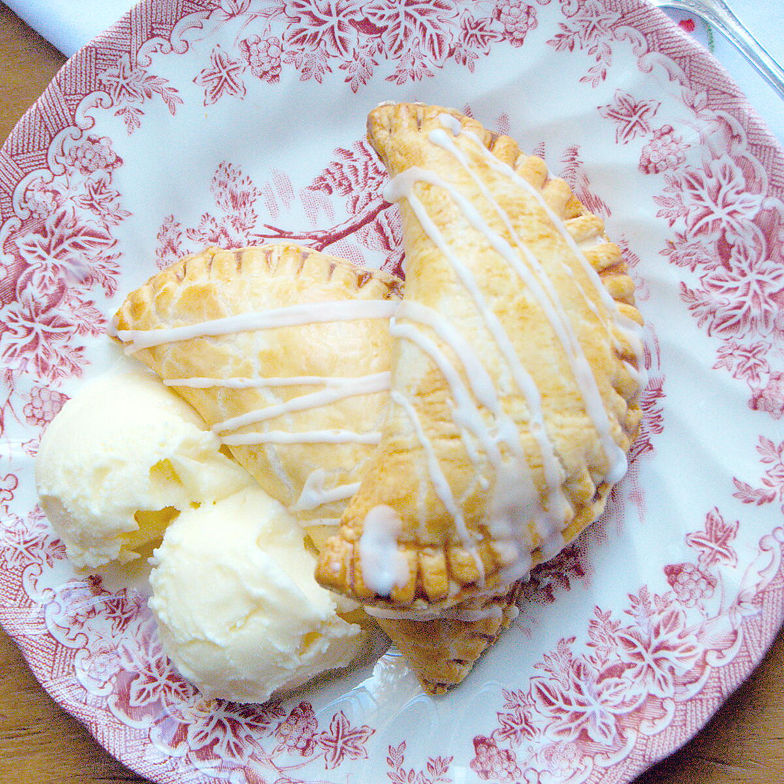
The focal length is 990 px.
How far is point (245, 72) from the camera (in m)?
0.30
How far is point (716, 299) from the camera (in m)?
0.28
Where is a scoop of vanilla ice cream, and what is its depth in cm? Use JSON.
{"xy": [245, 600], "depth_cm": 26.8}
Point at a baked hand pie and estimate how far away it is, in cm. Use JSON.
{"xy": [489, 374], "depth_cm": 23.3}
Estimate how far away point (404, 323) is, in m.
0.24
